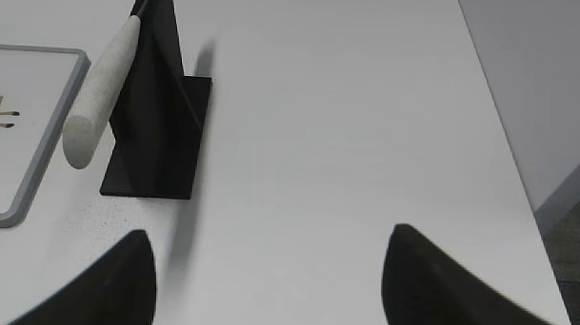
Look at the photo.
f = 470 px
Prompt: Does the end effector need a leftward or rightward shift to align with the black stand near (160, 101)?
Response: left

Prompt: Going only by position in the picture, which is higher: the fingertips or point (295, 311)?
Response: the fingertips

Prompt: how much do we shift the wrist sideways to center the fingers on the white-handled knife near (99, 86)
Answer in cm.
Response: left: 10.0

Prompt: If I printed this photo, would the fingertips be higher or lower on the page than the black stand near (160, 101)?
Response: lower

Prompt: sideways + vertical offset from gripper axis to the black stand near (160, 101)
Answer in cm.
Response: left: 9.0, down: 3.8

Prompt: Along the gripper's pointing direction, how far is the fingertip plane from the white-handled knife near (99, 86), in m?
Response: 0.180

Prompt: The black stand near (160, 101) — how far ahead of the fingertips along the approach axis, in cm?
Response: 28.7

